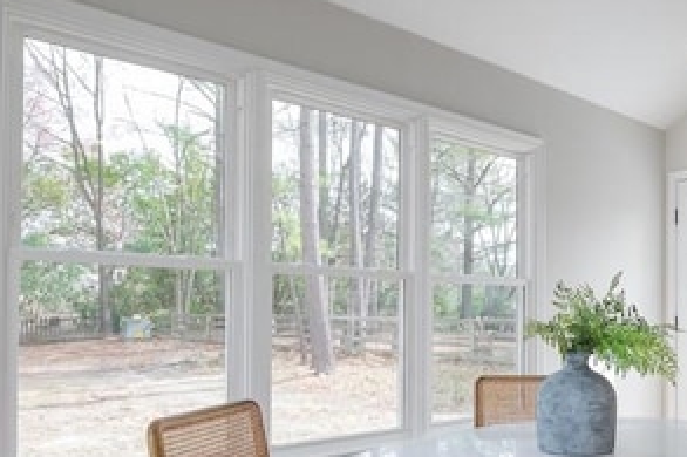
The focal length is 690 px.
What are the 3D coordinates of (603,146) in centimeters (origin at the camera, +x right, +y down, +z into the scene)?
(158, -50, 406)

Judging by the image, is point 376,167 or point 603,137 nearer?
point 376,167

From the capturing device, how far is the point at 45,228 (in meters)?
2.55

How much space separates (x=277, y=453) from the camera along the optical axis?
2821mm

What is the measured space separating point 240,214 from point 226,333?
18.4 inches

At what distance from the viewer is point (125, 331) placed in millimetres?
2643

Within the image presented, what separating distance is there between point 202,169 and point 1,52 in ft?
2.30

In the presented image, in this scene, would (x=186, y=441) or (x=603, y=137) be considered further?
(x=603, y=137)

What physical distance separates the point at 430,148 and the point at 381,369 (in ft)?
3.52

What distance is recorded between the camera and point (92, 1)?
8.53ft

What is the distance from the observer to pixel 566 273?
3808mm

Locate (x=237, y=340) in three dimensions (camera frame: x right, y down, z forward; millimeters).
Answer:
(-388, 450, 2830)

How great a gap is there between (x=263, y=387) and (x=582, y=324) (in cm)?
148

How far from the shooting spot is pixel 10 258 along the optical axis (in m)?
2.44

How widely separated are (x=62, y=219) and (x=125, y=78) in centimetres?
55

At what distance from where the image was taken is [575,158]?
3.92 m

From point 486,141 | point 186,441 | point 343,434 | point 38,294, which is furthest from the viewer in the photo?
point 486,141

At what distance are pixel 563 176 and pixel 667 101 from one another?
95cm

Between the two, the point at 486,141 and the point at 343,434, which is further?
the point at 486,141

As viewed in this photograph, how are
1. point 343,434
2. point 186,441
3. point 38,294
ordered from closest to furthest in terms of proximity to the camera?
point 186,441, point 38,294, point 343,434

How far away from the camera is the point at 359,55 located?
125 inches

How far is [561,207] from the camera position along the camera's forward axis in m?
3.83

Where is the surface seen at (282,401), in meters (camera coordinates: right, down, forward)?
(-0.23, 0.72, 2.90)
